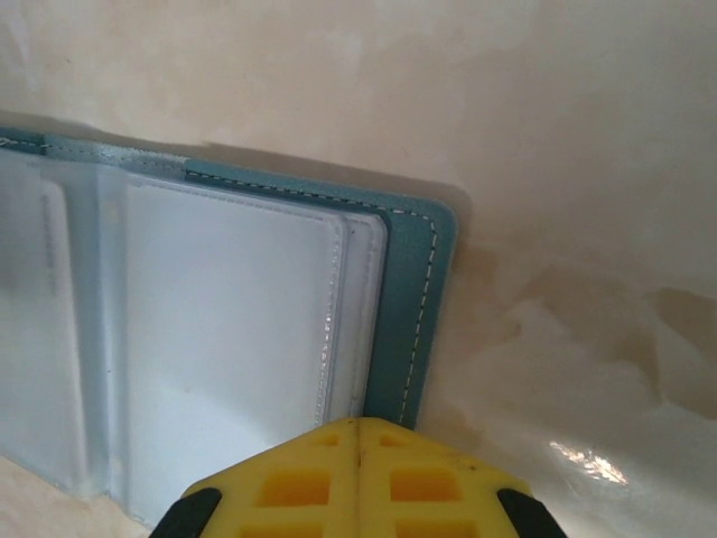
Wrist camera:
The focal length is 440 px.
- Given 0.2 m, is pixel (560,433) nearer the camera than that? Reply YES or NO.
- YES
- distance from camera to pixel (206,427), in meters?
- 0.108 m
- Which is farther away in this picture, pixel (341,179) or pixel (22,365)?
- Pixel (22,365)
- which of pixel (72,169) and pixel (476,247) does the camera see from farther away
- Pixel (72,169)
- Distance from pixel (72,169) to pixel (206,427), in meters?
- 0.070 m
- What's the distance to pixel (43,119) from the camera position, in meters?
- 0.110 m
